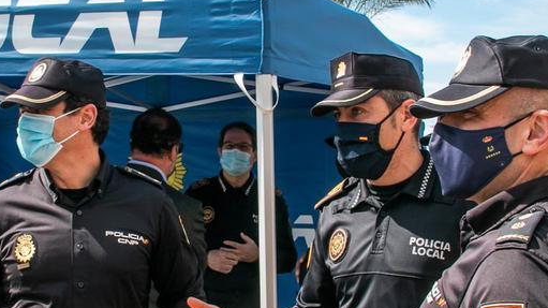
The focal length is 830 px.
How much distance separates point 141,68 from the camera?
110 inches

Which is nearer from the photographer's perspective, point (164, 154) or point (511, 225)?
point (511, 225)

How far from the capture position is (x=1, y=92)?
4719mm

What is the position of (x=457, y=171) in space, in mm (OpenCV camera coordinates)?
(386, 38, 1813)

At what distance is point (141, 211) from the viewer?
8.84 feet

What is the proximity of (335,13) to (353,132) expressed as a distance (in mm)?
1090

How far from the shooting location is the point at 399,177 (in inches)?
103

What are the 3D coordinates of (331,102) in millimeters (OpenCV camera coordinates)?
(183, -165, 2722)

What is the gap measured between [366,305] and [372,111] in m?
0.63

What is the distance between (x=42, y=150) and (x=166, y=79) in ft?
8.58

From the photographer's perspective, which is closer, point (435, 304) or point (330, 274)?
point (435, 304)

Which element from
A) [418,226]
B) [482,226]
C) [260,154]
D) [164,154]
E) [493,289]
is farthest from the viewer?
[164,154]

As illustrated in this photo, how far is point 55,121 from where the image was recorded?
267 cm

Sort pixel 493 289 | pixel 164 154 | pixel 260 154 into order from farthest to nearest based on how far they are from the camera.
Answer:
pixel 164 154, pixel 260 154, pixel 493 289

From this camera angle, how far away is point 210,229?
462cm

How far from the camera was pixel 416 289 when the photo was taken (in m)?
2.38

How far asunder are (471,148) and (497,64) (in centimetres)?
18

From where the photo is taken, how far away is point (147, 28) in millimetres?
2788

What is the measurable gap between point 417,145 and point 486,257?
1.19 meters

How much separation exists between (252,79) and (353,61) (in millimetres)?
1088

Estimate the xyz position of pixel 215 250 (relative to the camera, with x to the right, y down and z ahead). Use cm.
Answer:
(-32, 53, 453)

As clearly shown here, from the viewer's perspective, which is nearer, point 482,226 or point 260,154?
point 482,226

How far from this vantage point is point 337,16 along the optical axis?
3647 mm
